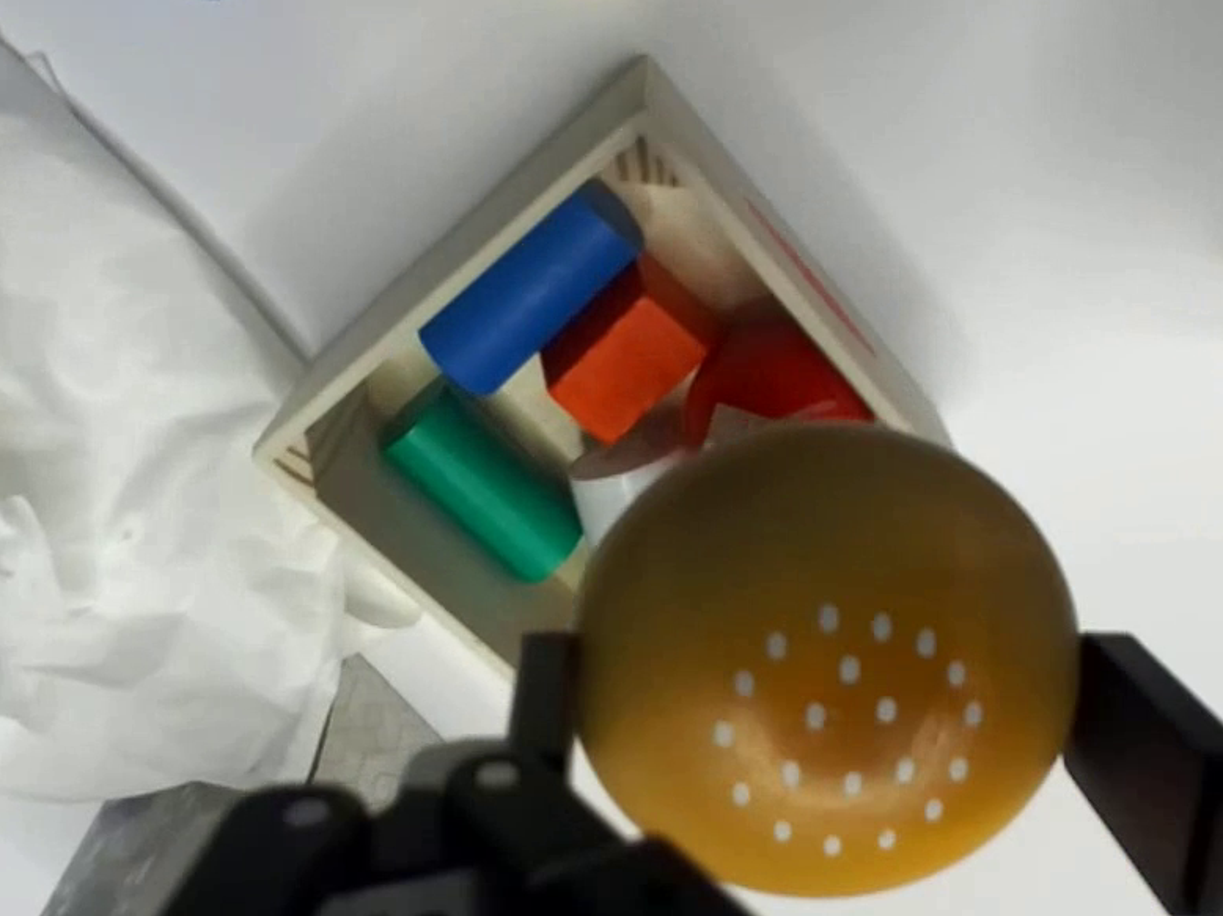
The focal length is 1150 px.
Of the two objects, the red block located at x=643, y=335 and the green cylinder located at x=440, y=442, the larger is the green cylinder.
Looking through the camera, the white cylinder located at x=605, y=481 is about 33.7 cm away.
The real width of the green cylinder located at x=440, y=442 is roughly 2.8 cm.
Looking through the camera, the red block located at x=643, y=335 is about 30.5 cm away.
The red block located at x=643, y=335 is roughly 3.2 cm across.
